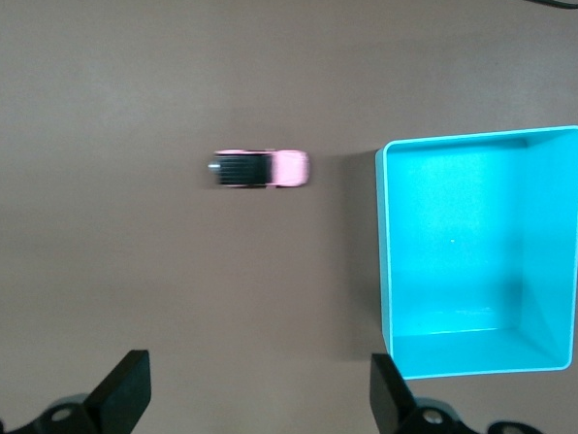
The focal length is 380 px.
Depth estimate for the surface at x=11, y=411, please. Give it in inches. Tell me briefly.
Seen from the camera, the surface at x=11, y=411 lies at a depth of 23.8 in.
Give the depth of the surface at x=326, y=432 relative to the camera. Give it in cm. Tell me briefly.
The range from the camera to the surface at x=326, y=432 is 59.5 cm.
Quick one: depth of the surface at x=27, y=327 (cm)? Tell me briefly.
Seen from the camera, the surface at x=27, y=327 lies at a depth of 57.8 cm.
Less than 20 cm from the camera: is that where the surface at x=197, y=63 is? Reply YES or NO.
NO.
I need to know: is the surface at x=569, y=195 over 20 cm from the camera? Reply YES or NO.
YES.
